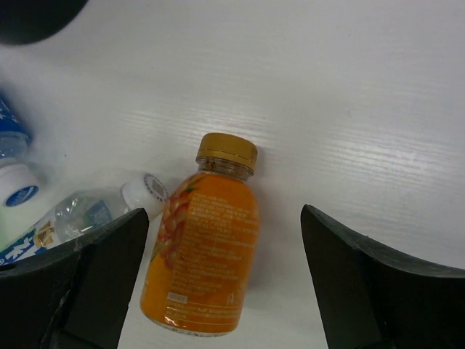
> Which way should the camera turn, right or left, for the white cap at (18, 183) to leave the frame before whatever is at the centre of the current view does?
Right
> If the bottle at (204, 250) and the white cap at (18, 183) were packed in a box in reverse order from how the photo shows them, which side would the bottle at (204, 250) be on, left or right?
Left
